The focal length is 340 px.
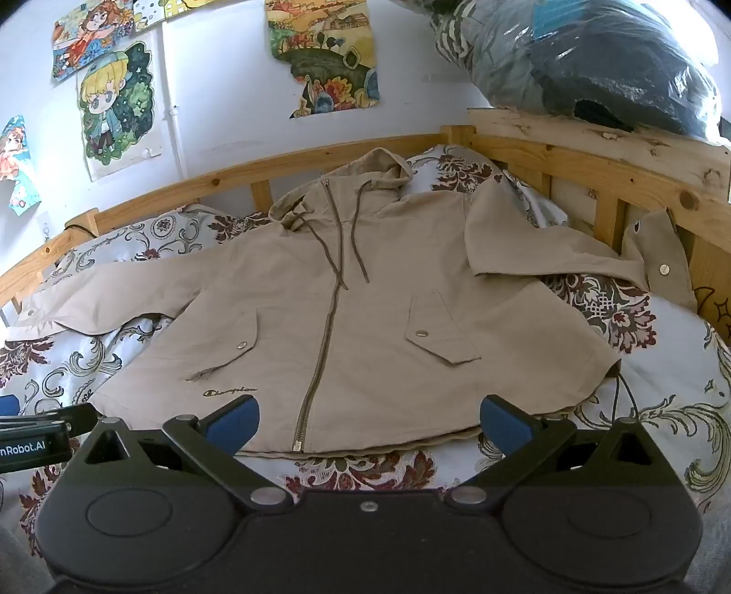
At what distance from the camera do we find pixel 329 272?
1.901 ft

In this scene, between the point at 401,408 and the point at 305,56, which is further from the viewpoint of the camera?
the point at 305,56

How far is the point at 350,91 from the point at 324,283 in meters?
0.554

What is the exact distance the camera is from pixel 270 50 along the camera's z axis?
2.090 feet

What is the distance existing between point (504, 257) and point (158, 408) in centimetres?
47.2

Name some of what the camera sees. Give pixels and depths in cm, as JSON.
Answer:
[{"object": "zip", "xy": [326, 329], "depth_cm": 46.4}]

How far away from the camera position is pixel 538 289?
346 millimetres

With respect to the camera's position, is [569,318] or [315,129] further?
[315,129]

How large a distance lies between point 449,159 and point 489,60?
24.8 centimetres

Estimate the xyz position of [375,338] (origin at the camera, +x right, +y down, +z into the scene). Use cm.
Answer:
(0.7, 3.0, 42.6)

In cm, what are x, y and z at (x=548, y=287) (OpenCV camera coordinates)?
(20.8, -3.2, 35.8)

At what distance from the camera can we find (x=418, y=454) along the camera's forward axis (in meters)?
0.272

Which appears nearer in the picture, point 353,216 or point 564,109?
point 564,109

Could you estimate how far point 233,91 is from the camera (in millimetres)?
674

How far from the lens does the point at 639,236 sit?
1.154ft

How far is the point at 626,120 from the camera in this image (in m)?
0.304

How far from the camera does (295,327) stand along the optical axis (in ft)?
1.562

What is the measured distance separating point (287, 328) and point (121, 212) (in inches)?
25.75
